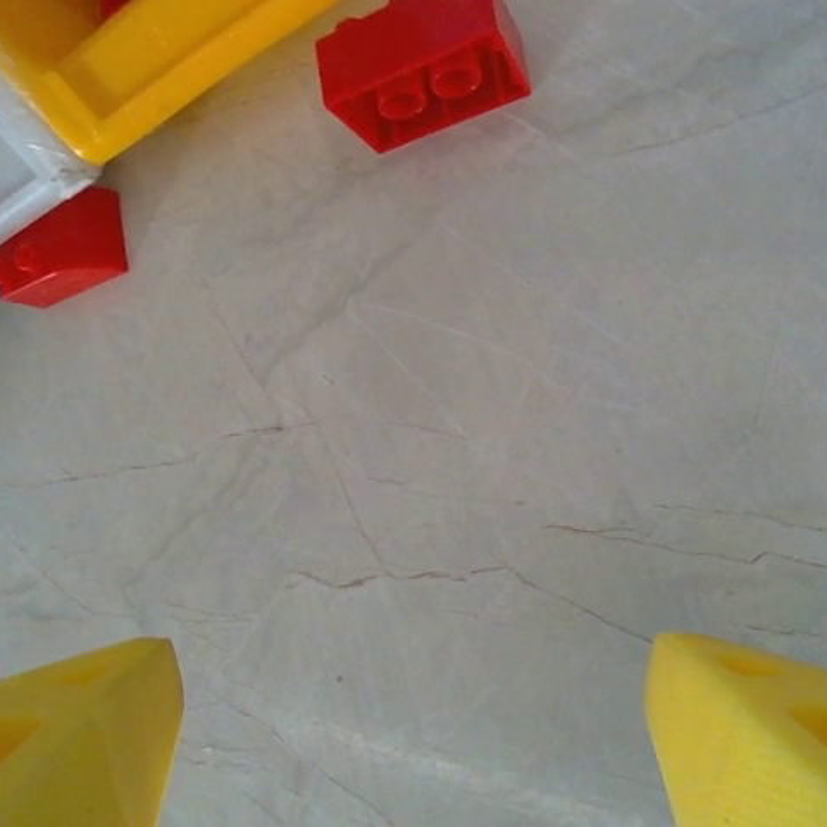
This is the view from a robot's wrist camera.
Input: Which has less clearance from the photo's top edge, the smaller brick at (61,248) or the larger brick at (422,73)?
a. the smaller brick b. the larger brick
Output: b. the larger brick
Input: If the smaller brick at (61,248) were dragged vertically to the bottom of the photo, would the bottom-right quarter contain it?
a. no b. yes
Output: a. no
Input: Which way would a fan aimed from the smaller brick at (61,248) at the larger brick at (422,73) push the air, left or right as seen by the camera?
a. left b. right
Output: b. right
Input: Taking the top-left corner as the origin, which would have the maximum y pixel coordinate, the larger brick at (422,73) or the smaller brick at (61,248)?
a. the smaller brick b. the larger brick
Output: a. the smaller brick
